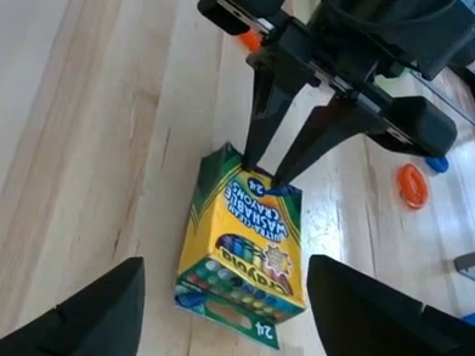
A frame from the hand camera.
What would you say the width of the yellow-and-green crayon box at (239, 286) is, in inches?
3.0 inches.
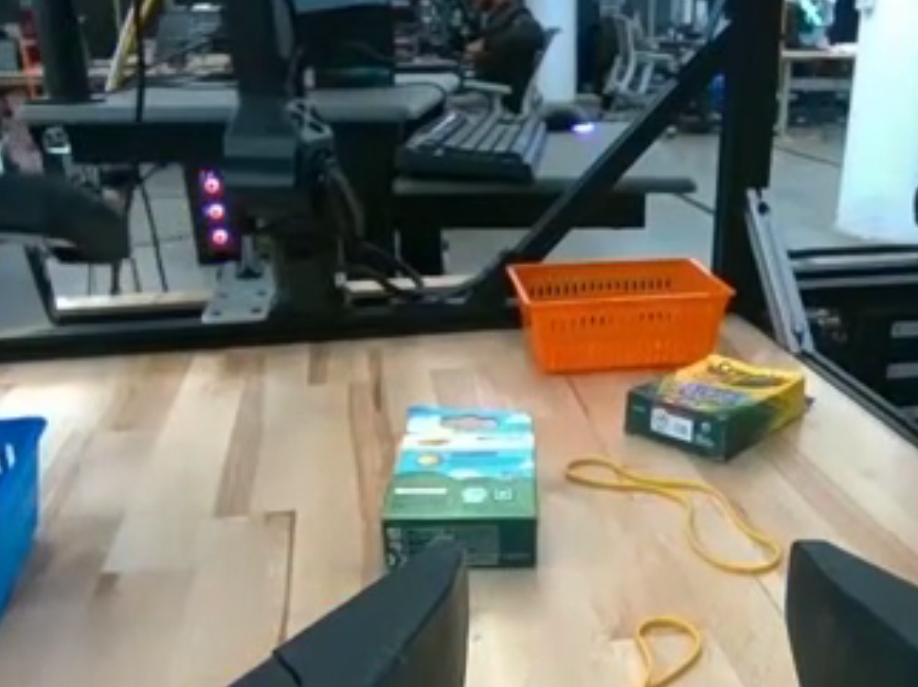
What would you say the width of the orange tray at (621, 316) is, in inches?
5.8 inches.
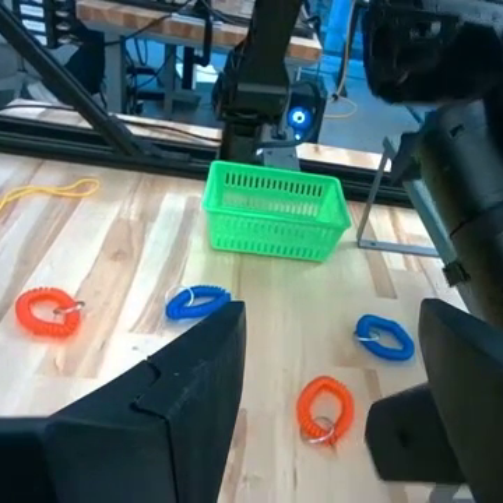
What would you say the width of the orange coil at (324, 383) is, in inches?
1.7 inches.
